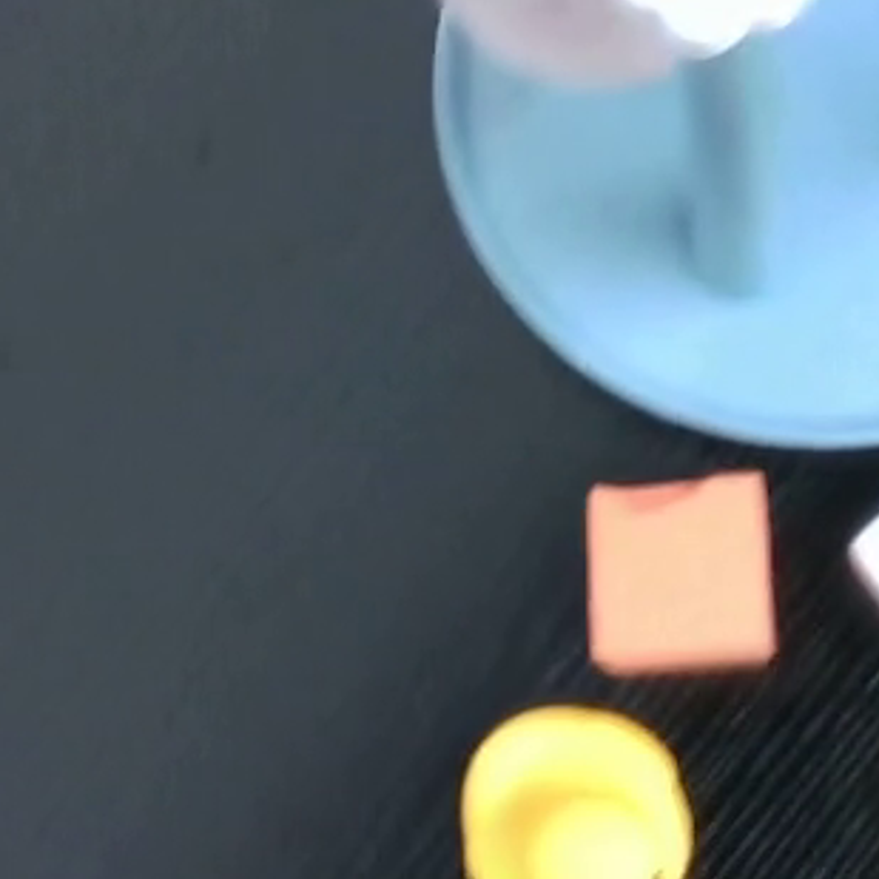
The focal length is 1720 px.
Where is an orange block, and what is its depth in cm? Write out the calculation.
Pixel: (678, 550)
Opposite edges: (673, 485), (685, 670)
Size in pixels = √((685 − 673)² + (670 − 485)²) = 185 px
True size ≈ 3.7 cm
Distance = focal length × true size ÷ size in pixels = 1720 × 3.7 ÷ 185 = 34.4 cm
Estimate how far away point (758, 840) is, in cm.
36.5
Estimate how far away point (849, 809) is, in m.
0.365
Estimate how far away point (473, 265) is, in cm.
41.0
